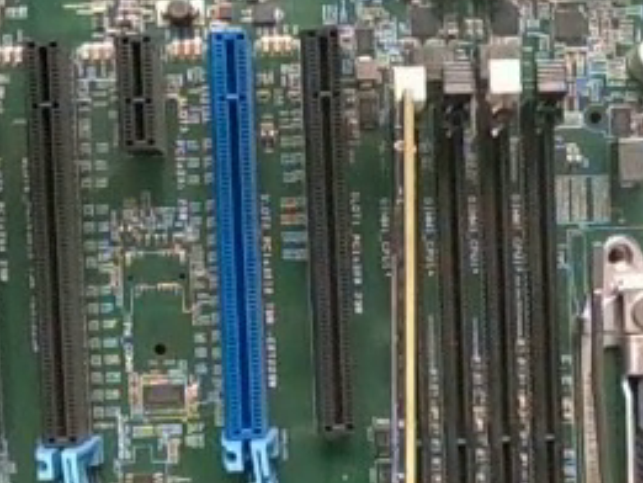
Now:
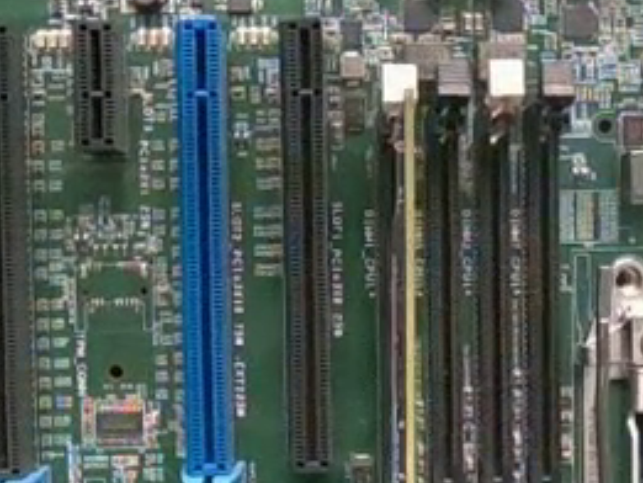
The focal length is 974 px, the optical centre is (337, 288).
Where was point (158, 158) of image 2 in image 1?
[194, 156]
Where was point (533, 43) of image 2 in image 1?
[528, 44]
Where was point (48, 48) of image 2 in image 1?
[92, 59]
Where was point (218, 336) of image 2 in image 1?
[251, 315]
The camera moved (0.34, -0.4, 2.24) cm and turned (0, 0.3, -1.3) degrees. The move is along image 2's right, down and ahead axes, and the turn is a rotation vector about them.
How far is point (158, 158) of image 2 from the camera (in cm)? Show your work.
In image 1: (194, 156)
Lens distortion: small
With the camera's turn undone = (194, 156) rotated by (0, -0.3, 1.3) degrees = (192, 153)
Disparity in x = 192 - 158 = 34 px
Pixels from centre = 192 - 337 = -145 px
Depth = (focal length * move right - pixels from centre * move ahead) / disparity = (974 * 0.34 - (-145) * 2.24) / 34 = (331.16 - (-324.8)) / 34 = 655.96 / 34 = 19.3 cm
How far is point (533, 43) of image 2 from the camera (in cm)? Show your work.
In image 1: (528, 44)
Lens distortion: small
With the camera's turn undone = (528, 44) rotated by (0, -0.3, 1.3) degrees = (528, 49)
Disparity in y = 49 - 43 = 6 px, too small to triangulate
Depth ~ 20.4 cm
